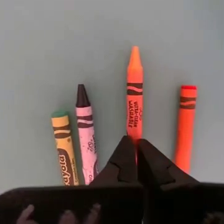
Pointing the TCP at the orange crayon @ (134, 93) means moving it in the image up.
